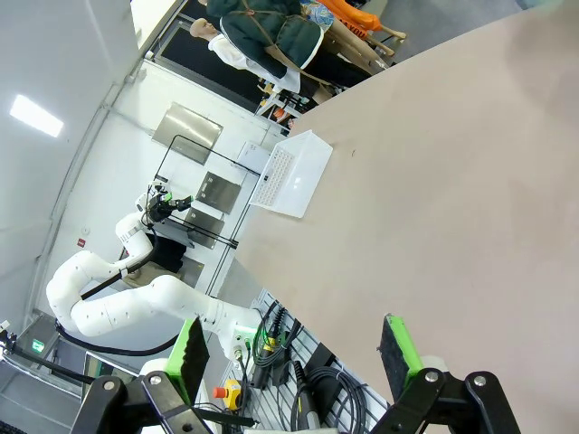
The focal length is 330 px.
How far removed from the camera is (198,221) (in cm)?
421.7

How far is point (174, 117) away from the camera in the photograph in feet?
13.192

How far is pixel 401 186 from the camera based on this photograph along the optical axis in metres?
0.490

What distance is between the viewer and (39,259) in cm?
343.9

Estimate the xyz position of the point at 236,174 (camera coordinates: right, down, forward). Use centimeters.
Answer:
(-72.3, -71.6, 435.3)

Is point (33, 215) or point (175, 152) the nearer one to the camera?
point (33, 215)

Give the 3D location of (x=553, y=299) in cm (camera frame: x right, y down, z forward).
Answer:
(23.0, 6.3, 21.6)

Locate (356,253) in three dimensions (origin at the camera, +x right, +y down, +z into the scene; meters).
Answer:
(0.108, 0.041, 0.524)

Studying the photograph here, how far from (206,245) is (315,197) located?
368.0cm

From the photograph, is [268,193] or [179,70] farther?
[179,70]

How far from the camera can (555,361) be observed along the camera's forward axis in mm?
189

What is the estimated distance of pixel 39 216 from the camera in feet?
10.138

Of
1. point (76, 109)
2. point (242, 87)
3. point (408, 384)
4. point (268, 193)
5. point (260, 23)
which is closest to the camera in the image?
point (408, 384)

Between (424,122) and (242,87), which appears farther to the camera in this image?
(242,87)

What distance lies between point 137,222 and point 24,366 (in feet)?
9.966

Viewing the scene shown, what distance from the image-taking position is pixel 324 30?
208.3 centimetres

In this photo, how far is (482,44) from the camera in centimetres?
41.5

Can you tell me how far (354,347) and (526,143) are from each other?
346 mm

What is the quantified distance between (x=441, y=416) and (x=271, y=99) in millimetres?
3347

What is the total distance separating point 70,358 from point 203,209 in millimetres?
2917

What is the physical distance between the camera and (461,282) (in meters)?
0.321

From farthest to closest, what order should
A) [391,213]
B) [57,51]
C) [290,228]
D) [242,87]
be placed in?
[242,87] → [57,51] → [290,228] → [391,213]

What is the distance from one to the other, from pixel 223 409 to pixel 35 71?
2.811m
